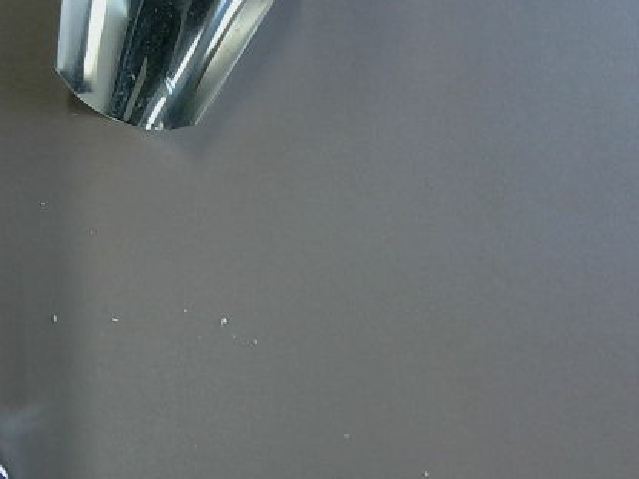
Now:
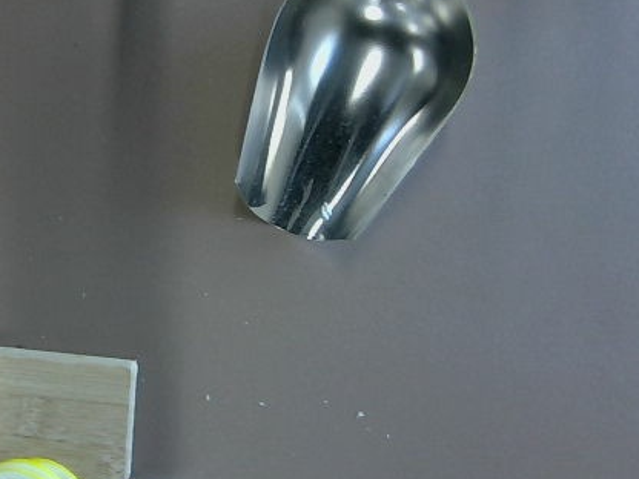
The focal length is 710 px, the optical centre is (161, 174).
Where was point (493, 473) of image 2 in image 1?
[372, 371]
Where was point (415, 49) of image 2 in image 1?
out of view
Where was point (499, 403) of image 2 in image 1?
[375, 294]
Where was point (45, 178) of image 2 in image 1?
out of view
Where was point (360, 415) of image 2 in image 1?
[223, 321]
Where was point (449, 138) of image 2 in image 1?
[305, 3]
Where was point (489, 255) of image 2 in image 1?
[355, 133]
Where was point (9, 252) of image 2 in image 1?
out of view
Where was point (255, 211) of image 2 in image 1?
[86, 102]
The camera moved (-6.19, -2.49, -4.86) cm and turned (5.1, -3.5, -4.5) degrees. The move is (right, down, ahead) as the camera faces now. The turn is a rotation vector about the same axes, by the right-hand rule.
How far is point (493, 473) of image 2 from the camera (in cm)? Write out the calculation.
Match in image 1: (372, 371)
Lens distortion: small
Without the rotation = (372, 371) rotated by (-5.1, 3.5, 4.5) degrees = (408, 464)
Parallax in x = 408 - 493 = -85 px
Pixels from centre = 408 - 161 = 247 px
Depth = (focal length * move right - pixels from centre * move ahead) / parallax = (710 * (-6.19) - 247 * (-4.86)) / (-85) = (-4394.9 - (-1200.42)) / (-85) = -3194.48 / (-85) = 37.6 cm
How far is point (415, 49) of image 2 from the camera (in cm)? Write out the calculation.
Match in image 1: out of view, so can't triangulate
Depth ~ 35.4 cm
